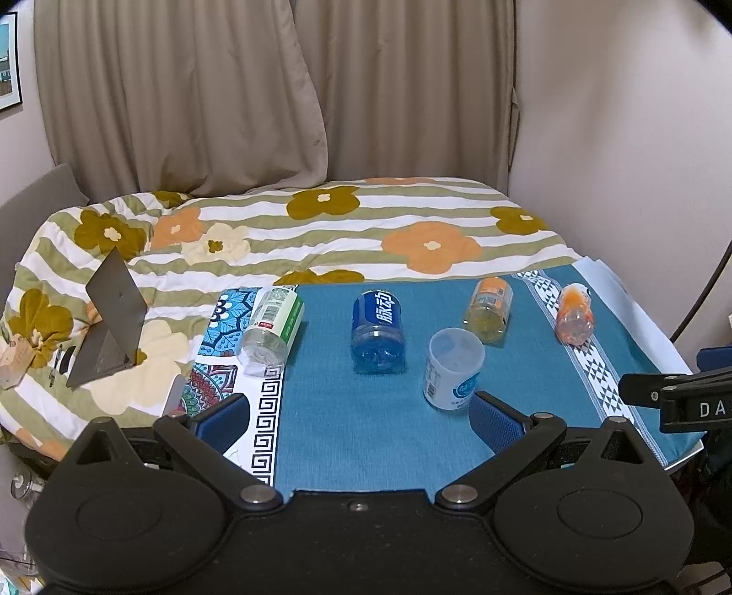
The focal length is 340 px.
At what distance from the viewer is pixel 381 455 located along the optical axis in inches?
13.09

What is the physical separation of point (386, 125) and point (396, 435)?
4.588 ft

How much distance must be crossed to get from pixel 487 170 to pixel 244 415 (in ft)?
5.546

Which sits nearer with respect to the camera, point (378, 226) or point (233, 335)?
point (233, 335)

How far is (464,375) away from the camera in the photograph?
0.319 meters

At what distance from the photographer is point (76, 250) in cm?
85.5

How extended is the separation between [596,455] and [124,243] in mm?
1373

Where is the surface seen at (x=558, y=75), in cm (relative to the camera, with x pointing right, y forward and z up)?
(74.4, 86.5, 90.4)

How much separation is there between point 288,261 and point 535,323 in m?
0.701

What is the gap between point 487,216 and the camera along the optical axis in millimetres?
1111

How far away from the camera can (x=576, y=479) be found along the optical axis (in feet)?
0.190

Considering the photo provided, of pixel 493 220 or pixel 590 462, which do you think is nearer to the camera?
pixel 590 462

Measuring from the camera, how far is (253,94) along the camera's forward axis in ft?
3.645

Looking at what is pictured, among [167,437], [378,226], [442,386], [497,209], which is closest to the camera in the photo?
[167,437]

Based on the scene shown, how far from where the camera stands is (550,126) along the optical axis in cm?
103.2

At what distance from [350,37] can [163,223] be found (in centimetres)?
107.1

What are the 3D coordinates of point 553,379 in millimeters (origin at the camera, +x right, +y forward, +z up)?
(254, 389, -79)

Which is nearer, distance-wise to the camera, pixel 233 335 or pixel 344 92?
pixel 233 335

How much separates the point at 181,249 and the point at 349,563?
47.15 inches

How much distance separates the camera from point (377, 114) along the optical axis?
4.292 feet

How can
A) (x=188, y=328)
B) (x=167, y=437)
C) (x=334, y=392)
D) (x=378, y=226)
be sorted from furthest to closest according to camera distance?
(x=378, y=226) → (x=188, y=328) → (x=334, y=392) → (x=167, y=437)

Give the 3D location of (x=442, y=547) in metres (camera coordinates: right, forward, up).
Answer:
(0.014, 0.047, -0.039)

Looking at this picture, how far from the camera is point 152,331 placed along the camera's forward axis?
0.747 metres
